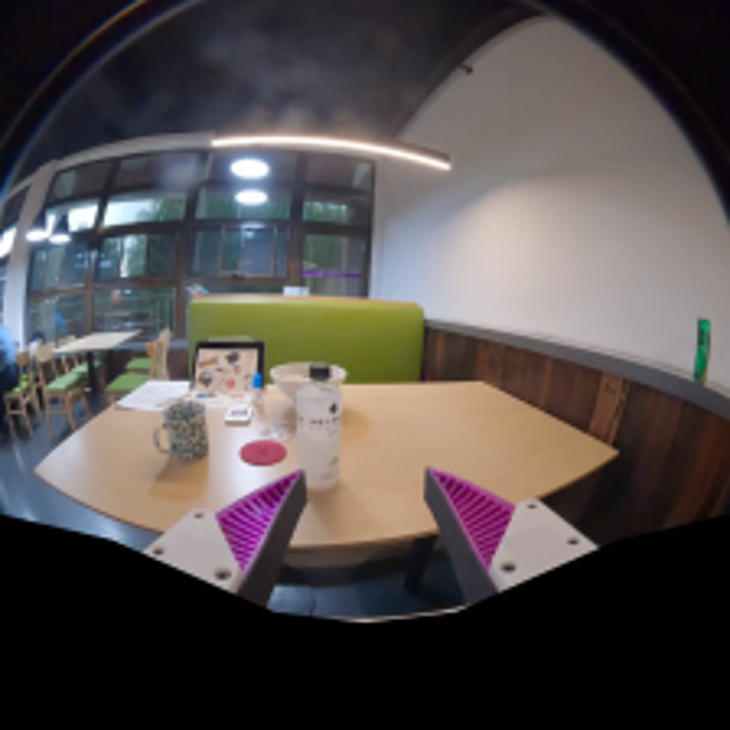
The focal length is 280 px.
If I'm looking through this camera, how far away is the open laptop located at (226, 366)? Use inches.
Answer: Somewhere near 33.4 inches.
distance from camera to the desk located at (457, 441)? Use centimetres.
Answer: It's about 59.1 centimetres away.
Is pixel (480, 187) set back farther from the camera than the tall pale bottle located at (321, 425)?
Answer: Yes.
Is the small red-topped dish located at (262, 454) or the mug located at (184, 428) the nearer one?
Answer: The mug, I think.
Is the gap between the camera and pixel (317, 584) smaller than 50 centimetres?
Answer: No.
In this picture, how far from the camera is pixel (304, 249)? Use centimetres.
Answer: Looks like 307.5 centimetres.
